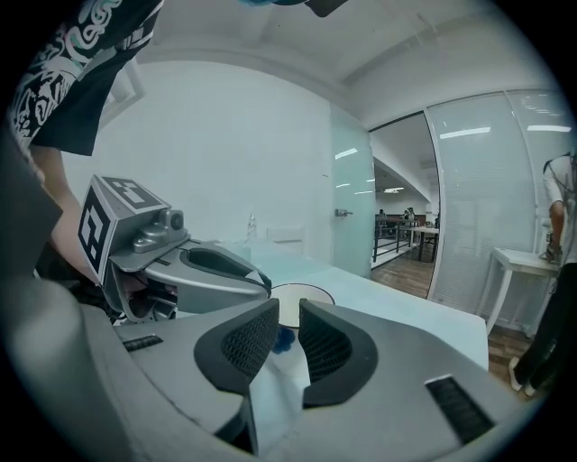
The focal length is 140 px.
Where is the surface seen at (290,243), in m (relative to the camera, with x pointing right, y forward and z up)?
(0.017, 1.192, -0.105)

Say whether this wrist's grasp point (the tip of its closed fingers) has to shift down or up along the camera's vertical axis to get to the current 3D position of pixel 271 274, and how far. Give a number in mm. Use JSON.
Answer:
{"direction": "down", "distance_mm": 83}

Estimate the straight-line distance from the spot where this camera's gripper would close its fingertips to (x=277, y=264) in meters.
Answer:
0.402

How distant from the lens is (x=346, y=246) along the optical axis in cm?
147.7

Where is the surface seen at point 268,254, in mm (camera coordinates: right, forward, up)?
(-97, 631, -112)

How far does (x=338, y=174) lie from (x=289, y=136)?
64.5cm

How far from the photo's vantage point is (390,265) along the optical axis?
2315mm

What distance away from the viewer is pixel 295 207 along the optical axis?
1.186 metres

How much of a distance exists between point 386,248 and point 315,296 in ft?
12.064

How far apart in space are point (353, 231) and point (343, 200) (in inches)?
15.36

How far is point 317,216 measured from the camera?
1295mm

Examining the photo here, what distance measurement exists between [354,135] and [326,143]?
1.862ft

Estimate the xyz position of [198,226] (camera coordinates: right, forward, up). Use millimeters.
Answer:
(-634, 861, 30)

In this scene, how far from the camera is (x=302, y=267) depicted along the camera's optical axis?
47.8cm

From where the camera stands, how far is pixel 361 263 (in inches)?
64.03

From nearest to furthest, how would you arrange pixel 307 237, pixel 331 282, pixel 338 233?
pixel 331 282, pixel 307 237, pixel 338 233

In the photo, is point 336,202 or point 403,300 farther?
point 336,202

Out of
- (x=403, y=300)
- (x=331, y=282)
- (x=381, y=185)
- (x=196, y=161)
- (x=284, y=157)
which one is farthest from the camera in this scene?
(x=381, y=185)

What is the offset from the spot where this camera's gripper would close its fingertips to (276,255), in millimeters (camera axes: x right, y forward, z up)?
(-50, 515, -61)

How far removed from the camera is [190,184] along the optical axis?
31.91 inches

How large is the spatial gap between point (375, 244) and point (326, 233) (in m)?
1.492

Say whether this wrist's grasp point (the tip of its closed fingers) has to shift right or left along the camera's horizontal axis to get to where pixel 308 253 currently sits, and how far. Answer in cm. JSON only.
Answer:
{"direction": "right", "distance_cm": 19.8}

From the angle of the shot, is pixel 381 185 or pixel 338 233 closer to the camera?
pixel 338 233

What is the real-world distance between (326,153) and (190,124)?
127.1cm

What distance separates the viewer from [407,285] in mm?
1523

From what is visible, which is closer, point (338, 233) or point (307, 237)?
point (307, 237)

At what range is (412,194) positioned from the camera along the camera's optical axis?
3022 millimetres
